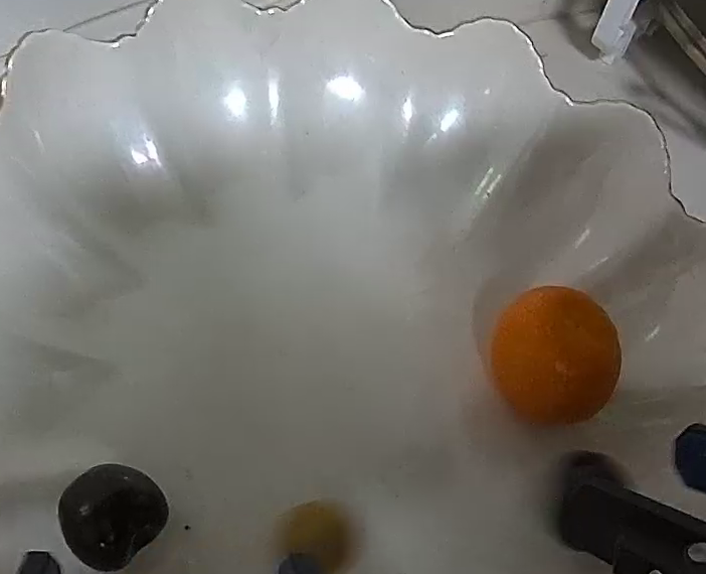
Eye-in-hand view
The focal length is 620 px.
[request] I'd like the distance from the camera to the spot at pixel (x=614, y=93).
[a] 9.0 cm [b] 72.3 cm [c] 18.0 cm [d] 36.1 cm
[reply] [d] 36.1 cm
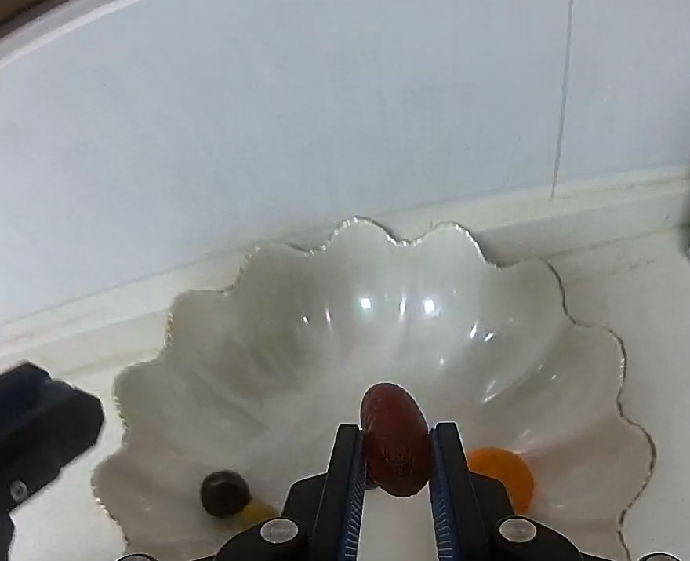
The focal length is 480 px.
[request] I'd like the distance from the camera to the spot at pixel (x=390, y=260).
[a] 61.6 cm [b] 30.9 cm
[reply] [b] 30.9 cm
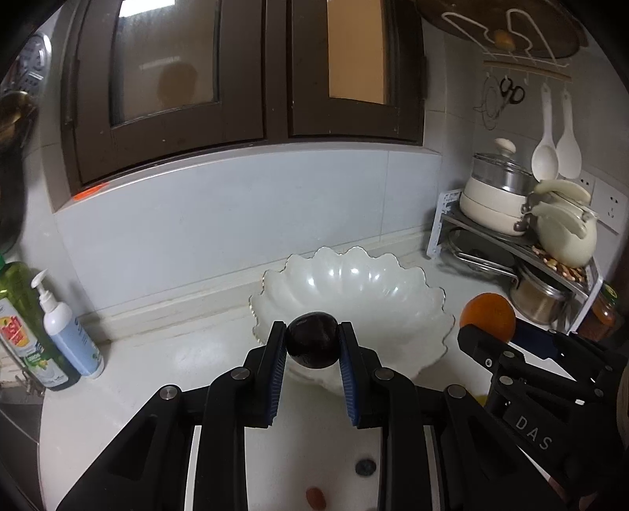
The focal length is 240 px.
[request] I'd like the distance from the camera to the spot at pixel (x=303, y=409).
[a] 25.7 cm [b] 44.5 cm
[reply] [a] 25.7 cm
